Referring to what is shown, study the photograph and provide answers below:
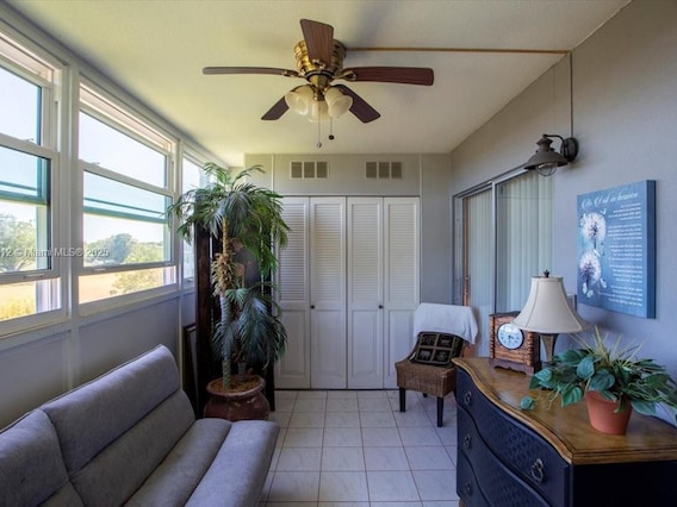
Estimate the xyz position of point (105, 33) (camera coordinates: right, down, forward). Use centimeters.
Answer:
(-114, -108, 159)

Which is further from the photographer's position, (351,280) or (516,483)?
(351,280)

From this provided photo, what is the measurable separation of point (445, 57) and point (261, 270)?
2014 millimetres

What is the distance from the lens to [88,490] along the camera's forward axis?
4.16 feet

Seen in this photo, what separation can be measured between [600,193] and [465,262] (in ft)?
6.21

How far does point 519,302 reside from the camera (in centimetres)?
233

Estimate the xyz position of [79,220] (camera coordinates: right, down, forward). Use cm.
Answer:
(-145, -18, 181)

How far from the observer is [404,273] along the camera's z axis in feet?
11.8

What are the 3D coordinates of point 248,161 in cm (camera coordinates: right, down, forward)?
(-101, -104, 363)

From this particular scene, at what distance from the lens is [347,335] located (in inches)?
141

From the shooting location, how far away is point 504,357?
1723mm

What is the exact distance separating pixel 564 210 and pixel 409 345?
7.45 feet

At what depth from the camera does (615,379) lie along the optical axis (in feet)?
3.55

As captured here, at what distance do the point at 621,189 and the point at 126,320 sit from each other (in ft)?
9.28

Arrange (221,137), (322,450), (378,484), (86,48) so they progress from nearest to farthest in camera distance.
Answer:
(86,48), (378,484), (322,450), (221,137)

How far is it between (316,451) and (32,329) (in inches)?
77.1

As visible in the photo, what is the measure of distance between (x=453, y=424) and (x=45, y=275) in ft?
10.1

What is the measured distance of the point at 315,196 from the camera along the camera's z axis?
11.8ft

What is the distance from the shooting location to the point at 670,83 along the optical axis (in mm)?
1191

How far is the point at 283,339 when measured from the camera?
2721 millimetres

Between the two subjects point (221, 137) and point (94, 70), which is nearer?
point (94, 70)

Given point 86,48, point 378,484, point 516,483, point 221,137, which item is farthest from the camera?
point 221,137

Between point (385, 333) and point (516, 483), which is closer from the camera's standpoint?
point (516, 483)
